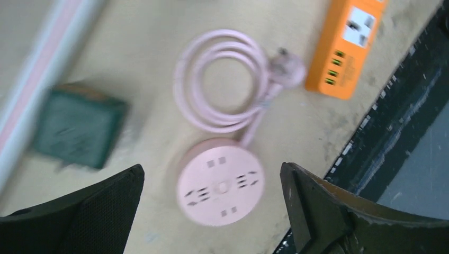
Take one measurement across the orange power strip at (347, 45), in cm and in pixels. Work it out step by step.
True size ≈ 5.6 cm
Edges: (321, 36), (368, 52)
Size in the image = √((368 - 321)² + (52 - 36)²) = 50 px
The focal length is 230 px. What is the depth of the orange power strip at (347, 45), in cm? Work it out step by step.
Depth = focal length · true size / size in the image = 230 · 5.6 / 50 = 25.8 cm
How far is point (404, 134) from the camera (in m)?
0.342
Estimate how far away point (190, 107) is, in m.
0.254
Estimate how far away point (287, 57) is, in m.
0.243
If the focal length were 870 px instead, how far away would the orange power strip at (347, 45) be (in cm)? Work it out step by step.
Depth = focal length · true size / size in the image = 870 · 5.6 / 50 = 97.4 cm
